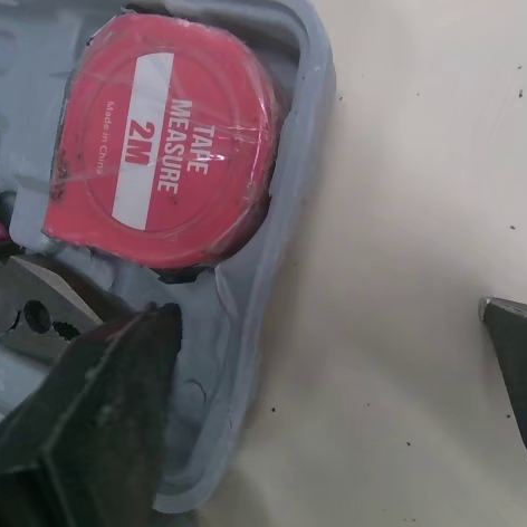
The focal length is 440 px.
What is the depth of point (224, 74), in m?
0.092
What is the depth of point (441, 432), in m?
0.100
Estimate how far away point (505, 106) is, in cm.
9.6
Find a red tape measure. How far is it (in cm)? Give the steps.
Location: (171, 155)
Edge pixels: (145, 266), (188, 22)
Apparent span = sqrt((188 - 145)^2 + (266 - 22)^2) = 248 px
Real span: about 5.4 cm
Distance = focal length * real span / apparent span = 440 * 5.4 / 248 = 9.6 cm
